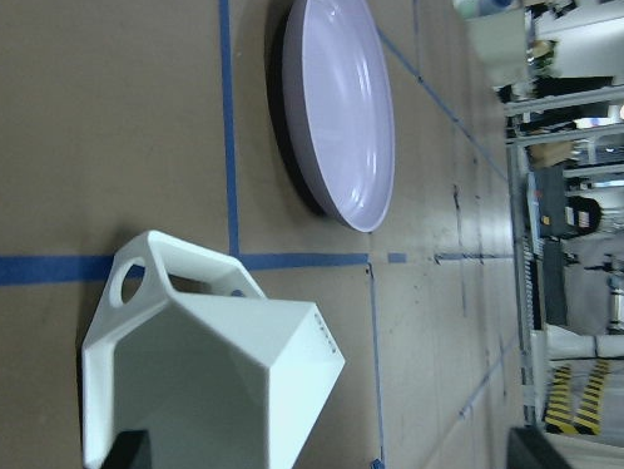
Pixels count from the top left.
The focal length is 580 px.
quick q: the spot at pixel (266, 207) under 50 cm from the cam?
Yes.
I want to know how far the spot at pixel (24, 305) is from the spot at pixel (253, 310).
8.3 cm
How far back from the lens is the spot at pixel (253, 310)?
It's roughly 23.1 cm from the lens.
